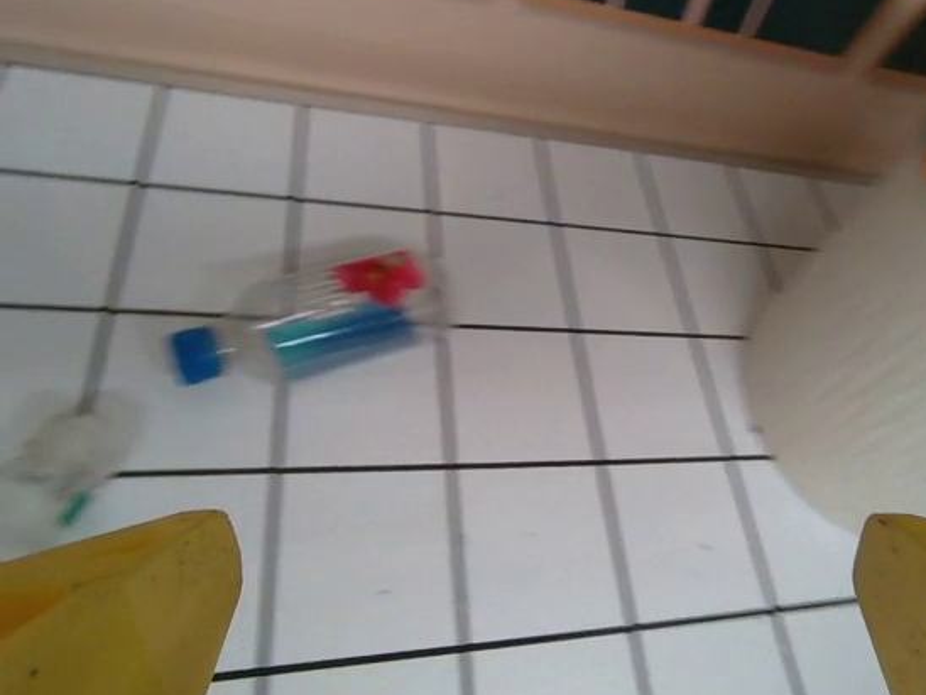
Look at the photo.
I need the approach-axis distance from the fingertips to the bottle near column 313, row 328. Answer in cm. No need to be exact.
about 30 cm

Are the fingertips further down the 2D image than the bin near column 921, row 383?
yes

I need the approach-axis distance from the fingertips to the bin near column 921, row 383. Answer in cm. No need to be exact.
about 23 cm

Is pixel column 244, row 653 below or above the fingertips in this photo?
below

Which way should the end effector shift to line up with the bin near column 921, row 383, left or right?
right

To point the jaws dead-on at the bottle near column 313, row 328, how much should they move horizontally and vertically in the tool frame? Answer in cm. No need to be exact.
14 cm to the left / 13 cm down

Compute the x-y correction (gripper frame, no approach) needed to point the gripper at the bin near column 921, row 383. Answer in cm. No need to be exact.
20 cm to the right / 12 cm down

